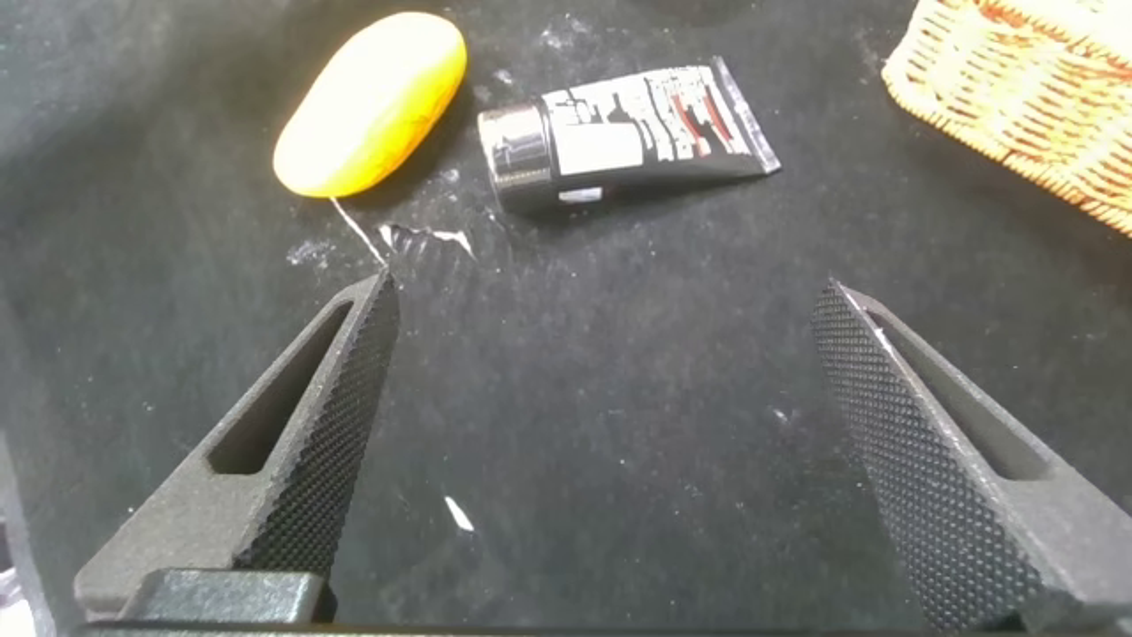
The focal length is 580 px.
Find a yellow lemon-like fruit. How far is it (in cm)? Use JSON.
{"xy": [375, 103], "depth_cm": 28.6}
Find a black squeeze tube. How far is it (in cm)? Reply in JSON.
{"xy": [655, 126], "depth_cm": 25.8}
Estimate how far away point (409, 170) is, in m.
0.317
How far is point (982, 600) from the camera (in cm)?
7.2
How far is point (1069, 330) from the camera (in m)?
0.210
